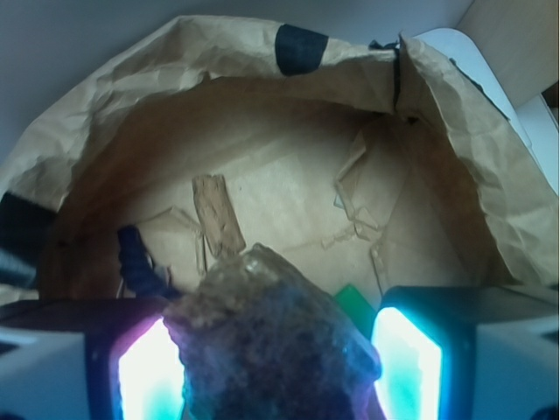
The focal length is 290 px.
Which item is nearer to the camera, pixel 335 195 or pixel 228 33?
pixel 228 33

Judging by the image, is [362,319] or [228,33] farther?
[362,319]

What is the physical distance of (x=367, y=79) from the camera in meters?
0.12

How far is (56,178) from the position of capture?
4.71 inches

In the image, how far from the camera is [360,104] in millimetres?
142

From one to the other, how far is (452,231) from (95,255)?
9.59 inches

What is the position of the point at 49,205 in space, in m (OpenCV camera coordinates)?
(-0.095, -0.004, 0.121)

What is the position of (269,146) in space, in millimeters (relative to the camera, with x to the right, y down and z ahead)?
(2, -46, 197)

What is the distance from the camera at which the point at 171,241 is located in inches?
7.84

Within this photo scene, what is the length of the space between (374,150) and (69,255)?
0.22 m

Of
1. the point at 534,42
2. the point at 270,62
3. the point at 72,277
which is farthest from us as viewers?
the point at 72,277

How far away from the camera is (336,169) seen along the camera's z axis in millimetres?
194

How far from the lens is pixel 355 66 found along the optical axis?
0.374 feet

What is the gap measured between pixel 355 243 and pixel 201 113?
12.8cm

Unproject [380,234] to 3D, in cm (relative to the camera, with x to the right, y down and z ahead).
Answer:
(7.5, 1.3, 18.8)

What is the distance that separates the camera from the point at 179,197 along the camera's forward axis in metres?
0.20

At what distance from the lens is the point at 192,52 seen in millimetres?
122

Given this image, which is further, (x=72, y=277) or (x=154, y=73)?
(x=72, y=277)

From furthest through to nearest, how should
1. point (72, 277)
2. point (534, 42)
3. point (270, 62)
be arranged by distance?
point (72, 277) → point (534, 42) → point (270, 62)

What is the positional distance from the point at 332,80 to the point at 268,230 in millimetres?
101

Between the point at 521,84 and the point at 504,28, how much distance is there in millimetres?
38

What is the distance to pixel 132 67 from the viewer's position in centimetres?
11.8

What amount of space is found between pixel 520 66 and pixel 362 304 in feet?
0.60
